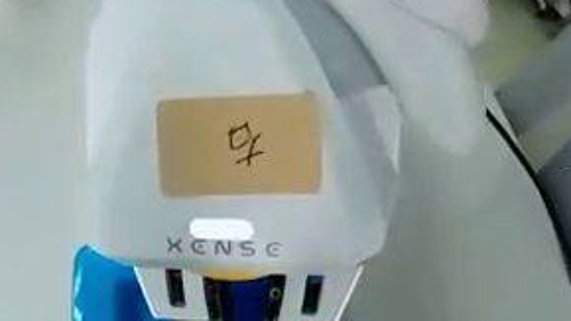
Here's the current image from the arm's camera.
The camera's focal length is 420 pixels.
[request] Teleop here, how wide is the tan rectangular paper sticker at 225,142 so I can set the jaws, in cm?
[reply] roughly 1.5 cm
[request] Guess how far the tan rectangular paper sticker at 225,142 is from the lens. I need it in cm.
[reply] roughly 6.1 cm
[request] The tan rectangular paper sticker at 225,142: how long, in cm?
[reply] roughly 2.4 cm
